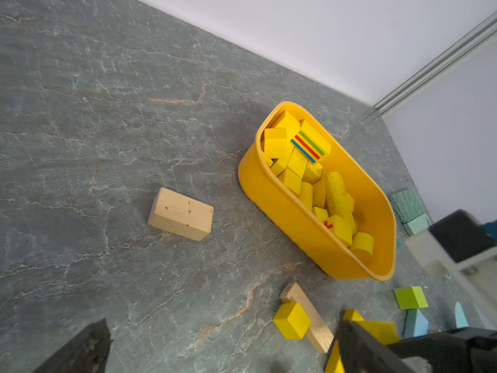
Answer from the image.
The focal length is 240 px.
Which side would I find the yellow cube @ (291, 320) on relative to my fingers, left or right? right
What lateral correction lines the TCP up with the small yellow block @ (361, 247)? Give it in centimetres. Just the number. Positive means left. -19.9
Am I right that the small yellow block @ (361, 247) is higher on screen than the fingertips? yes
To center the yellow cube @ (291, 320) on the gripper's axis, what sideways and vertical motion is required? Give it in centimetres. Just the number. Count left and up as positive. (-7.9, -12.8)
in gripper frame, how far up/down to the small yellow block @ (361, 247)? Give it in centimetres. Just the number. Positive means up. -10.9
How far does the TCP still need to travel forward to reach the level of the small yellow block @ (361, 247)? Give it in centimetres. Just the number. 20.0
